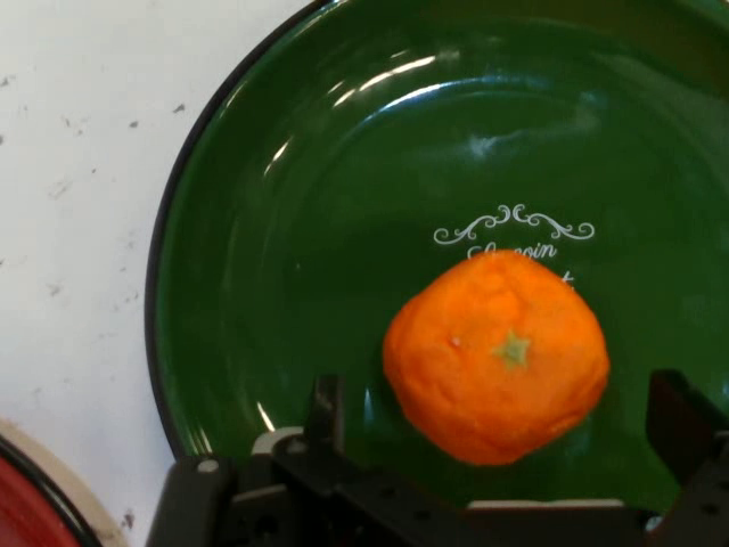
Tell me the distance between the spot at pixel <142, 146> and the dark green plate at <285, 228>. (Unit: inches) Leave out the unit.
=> 2.7
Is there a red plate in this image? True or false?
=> True.
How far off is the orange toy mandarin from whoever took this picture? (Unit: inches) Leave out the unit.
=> 7.3
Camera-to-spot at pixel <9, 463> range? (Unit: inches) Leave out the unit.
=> 8.0
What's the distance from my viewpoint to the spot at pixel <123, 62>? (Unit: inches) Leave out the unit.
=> 10.7
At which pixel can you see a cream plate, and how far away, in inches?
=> Not in this picture.
